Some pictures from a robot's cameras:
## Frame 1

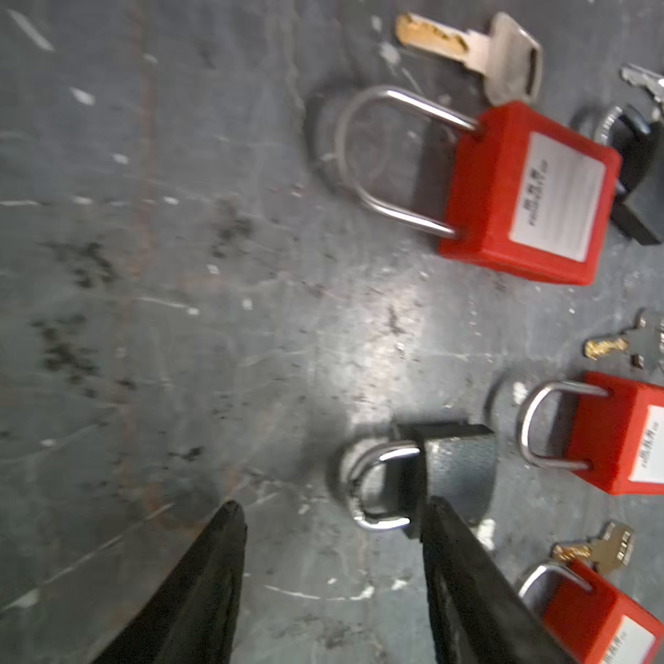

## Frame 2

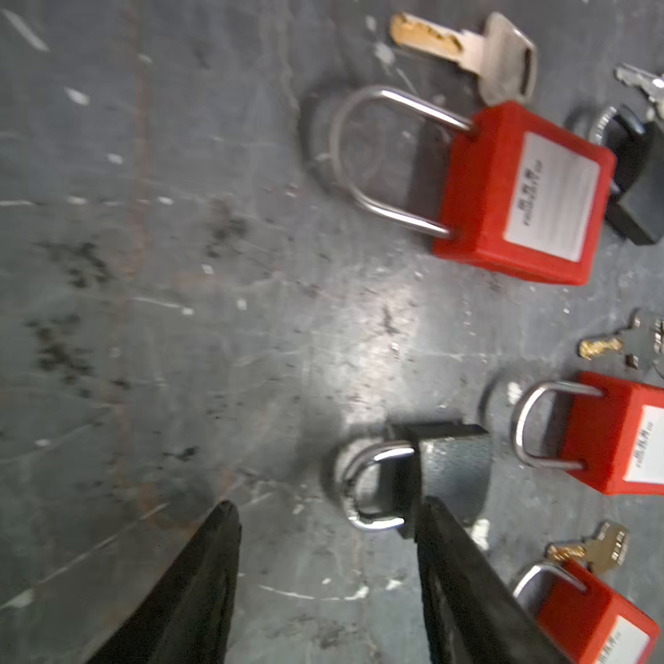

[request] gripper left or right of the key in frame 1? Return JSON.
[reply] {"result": "left"}
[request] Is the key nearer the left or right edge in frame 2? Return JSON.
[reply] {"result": "right"}
